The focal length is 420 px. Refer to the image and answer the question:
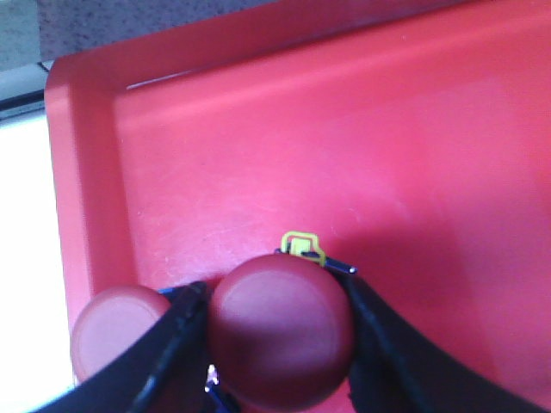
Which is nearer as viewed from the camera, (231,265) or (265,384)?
(265,384)

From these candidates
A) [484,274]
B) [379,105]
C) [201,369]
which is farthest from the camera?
[379,105]

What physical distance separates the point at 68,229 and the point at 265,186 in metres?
0.10

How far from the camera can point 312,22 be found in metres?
0.22

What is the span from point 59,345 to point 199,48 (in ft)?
0.56

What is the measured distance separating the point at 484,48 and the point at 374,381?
8.35 inches

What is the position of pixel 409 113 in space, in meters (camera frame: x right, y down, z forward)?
(0.073, -0.045, 0.228)

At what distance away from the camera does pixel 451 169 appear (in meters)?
0.22

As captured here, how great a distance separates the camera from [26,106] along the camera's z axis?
25.5cm

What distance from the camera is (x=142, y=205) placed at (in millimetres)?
231

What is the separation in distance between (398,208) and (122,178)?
0.15 m

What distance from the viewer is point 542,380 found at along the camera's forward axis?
0.637 feet

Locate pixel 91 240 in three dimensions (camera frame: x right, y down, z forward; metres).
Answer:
(-0.087, 0.021, 0.204)

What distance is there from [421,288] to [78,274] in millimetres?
163

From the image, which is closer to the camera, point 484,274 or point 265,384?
point 265,384

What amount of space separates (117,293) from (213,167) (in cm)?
10.2

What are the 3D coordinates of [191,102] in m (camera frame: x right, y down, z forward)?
(-0.046, -0.053, 0.242)

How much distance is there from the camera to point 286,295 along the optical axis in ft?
0.33

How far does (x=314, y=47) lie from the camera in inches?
9.47

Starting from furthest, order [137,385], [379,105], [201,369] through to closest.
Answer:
[379,105] → [201,369] → [137,385]

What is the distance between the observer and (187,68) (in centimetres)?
24.0

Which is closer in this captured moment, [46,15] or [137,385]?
[137,385]

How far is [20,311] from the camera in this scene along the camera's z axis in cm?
22.8
